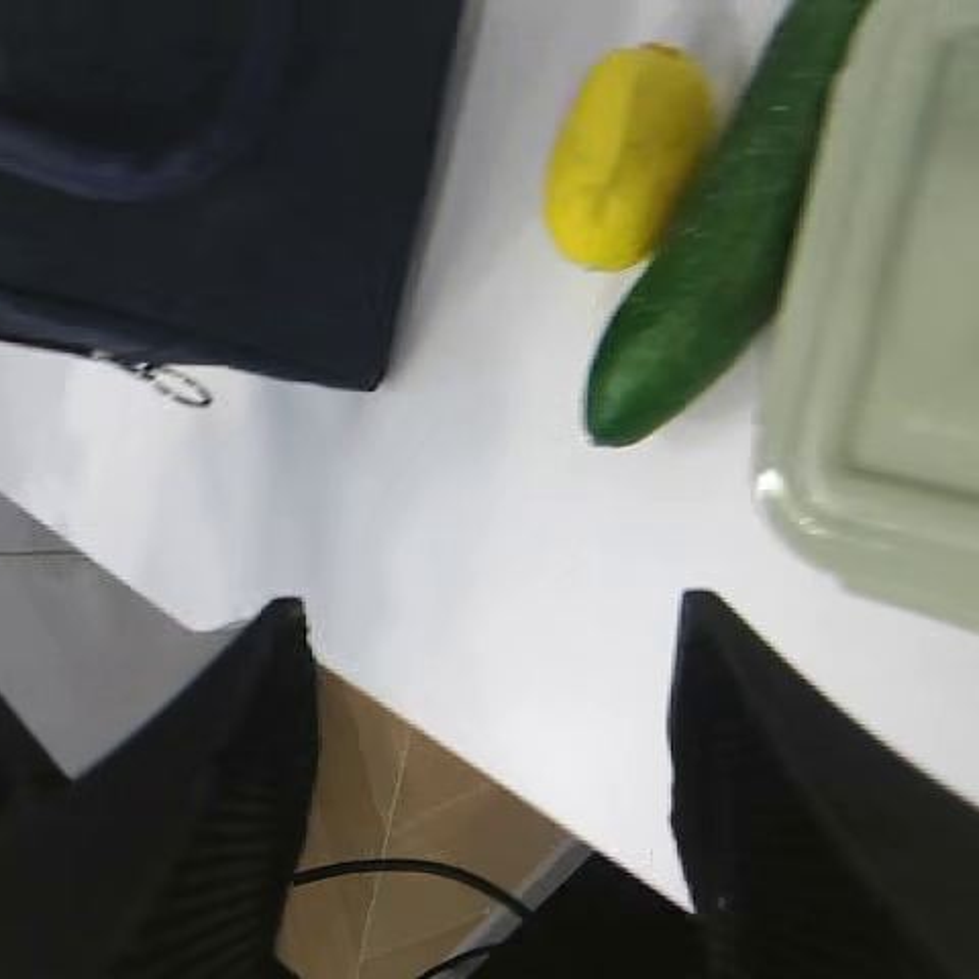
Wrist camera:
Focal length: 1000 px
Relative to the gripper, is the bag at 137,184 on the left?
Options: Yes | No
Yes
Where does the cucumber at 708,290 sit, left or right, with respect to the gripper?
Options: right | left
right
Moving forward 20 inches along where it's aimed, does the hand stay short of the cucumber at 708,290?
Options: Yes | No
No
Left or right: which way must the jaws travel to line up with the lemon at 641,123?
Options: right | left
right
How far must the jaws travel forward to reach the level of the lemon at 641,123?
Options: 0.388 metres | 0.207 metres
0.207 metres
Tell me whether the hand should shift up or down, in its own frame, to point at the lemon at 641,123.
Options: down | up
up
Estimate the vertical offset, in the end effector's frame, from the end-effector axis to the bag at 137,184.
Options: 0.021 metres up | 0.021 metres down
0.021 metres up
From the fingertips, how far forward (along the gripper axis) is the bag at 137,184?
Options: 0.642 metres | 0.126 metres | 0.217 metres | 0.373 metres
0.217 metres
